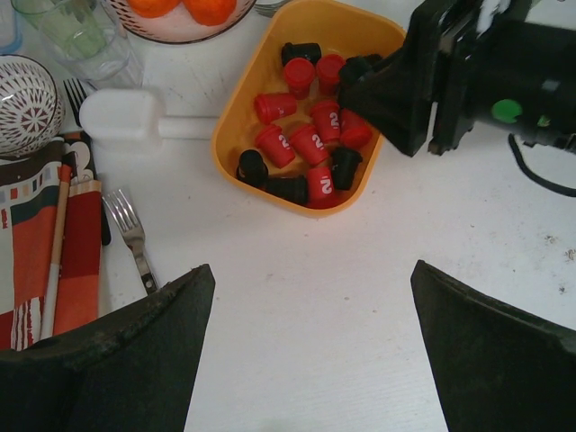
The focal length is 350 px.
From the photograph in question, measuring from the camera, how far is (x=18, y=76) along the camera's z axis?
376mm

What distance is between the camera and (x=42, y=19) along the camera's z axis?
14.33 inches

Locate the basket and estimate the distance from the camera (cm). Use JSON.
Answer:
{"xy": [236, 108], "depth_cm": 37.6}

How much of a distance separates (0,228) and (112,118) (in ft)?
0.572

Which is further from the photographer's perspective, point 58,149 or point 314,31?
point 314,31

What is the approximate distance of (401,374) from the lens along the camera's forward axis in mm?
362

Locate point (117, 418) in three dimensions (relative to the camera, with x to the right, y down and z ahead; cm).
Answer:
(-3.7, 4.4, 7.6)

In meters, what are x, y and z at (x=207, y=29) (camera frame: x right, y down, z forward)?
(-0.105, -0.244, 0.454)

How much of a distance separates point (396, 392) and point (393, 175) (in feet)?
0.775

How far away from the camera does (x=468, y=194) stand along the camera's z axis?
407mm

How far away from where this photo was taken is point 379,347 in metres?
0.369

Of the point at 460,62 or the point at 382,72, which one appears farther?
the point at 382,72

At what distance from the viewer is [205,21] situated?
17.44 inches

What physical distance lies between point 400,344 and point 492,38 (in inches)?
11.57

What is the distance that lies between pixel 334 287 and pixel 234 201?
14.9 cm

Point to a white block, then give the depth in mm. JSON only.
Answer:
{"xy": [121, 117], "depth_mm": 389}

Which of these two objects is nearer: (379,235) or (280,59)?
(379,235)

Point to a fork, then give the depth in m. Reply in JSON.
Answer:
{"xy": [133, 236], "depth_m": 0.397}

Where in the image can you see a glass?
(81, 36)

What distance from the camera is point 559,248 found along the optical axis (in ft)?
1.281

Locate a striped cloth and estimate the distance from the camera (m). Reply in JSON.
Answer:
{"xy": [37, 233], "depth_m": 0.367}

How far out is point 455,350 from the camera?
102mm
